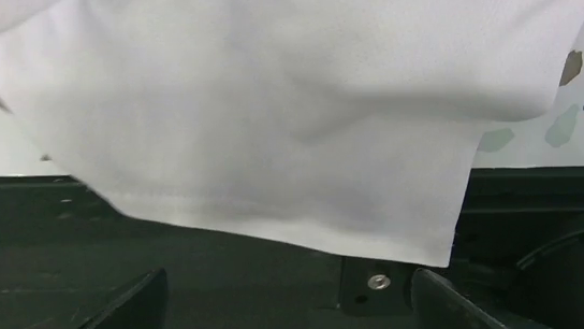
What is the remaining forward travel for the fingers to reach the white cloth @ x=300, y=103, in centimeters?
The fingertips would draw level with the white cloth @ x=300, y=103 after a forward move of 3.8 cm.
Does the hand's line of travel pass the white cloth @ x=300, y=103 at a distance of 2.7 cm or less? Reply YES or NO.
NO.
